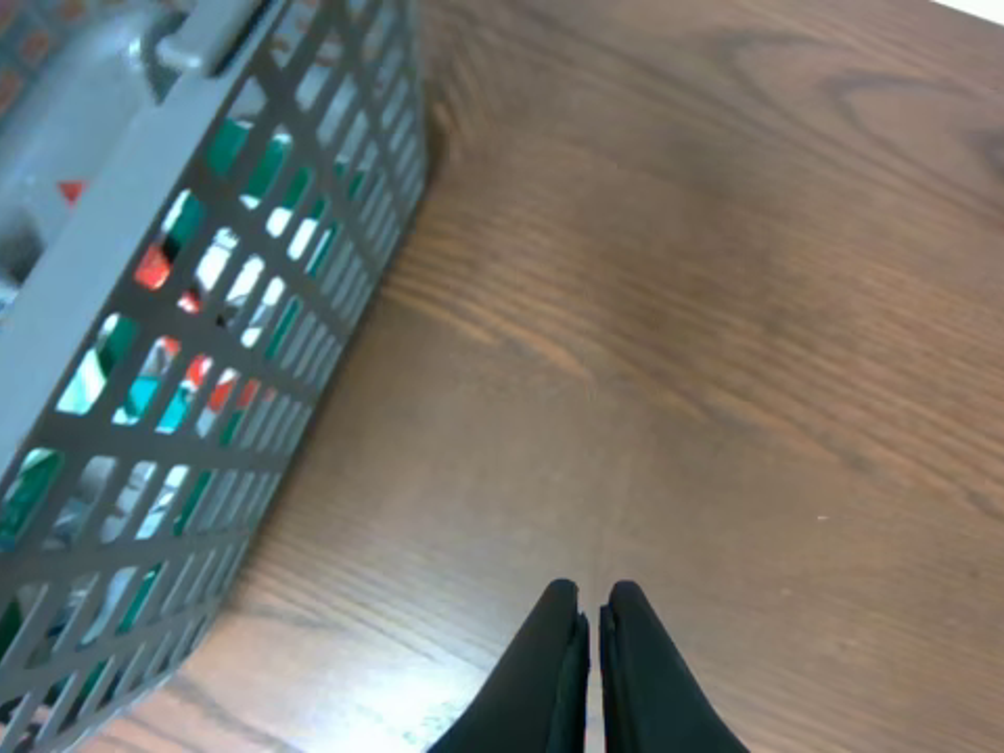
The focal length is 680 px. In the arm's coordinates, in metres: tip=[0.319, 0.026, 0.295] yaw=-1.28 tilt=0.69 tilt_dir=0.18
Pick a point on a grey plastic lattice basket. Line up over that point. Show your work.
Grey plastic lattice basket: pixel (61, 636)
Spot straight below the gripper: (538, 556)
Error right in the image ≈ -0.147 m
Error up in the image ≈ -0.020 m
Image right, in the arm's axes = (cos(yaw), sin(yaw)) = (cos(-1.28), sin(-1.28)) = (0.287, -0.958)
Image up, in the arm's axes = (-sin(yaw), cos(yaw)) = (0.958, 0.287)
Move = error right · image right + error up · image up = -0.147 · (0.287, -0.958) + (-0.020) · (0.958, 0.287) = (-0.061, 0.135) m
New position = tip + move = (0.319, 0.026) + (-0.061, 0.135) = (0.258, 0.161) m
Length of the move = √((-0.061)² + 0.135²) = 0.148 m
Lined up before moving (within 0.02 m)? 0.148 ≥ 0.02, so no
